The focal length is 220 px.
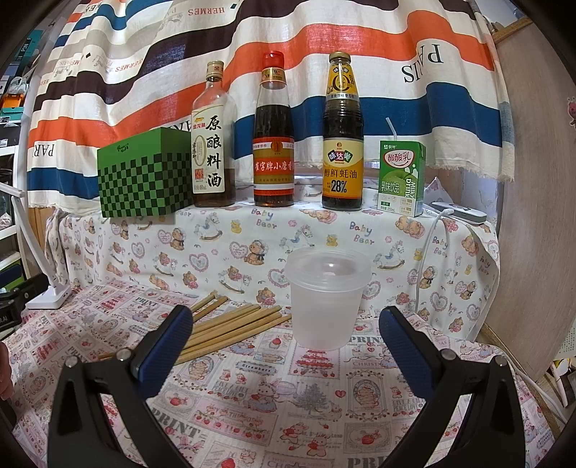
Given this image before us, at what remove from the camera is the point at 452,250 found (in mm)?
253

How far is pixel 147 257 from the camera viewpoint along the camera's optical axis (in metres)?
0.335

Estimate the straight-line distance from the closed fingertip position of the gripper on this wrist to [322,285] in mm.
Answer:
78

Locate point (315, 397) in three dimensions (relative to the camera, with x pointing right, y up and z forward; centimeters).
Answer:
(2.7, -14.5, 16.9)

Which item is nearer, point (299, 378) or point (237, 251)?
point (299, 378)

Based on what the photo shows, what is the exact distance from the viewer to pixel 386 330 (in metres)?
0.092

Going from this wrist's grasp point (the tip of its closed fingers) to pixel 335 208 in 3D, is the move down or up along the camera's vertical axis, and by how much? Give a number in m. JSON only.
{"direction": "up", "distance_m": 0.083}

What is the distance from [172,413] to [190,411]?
0.70 inches

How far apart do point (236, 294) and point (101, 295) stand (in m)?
0.280

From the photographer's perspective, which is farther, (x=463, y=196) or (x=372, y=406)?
(x=463, y=196)

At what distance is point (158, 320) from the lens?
269 millimetres

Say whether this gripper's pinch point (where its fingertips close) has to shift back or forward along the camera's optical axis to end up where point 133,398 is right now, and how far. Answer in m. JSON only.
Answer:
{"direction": "back", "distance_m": 0.089}

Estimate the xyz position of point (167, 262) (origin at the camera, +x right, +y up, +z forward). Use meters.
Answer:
(-0.202, -0.033, 0.335)

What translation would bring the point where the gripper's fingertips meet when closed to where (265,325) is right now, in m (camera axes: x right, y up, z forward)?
(-0.029, -0.072, 0.145)

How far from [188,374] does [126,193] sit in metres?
0.285

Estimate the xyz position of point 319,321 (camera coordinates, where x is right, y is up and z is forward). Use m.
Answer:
(0.035, -0.082, 0.220)

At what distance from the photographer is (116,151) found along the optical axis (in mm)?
259

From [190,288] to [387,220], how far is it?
325 millimetres

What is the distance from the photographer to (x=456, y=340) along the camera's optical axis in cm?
20.6

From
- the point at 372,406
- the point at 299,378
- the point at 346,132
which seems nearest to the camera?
the point at 372,406

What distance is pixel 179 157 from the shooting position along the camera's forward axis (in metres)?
0.297

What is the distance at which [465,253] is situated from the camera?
25.7 centimetres

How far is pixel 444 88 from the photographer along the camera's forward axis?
0.170m

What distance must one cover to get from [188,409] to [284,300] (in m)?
0.212

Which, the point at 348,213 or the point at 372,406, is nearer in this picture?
the point at 372,406

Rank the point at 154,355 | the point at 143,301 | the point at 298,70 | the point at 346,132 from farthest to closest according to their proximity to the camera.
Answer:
the point at 143,301
the point at 298,70
the point at 346,132
the point at 154,355

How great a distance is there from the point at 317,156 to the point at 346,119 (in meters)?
0.076
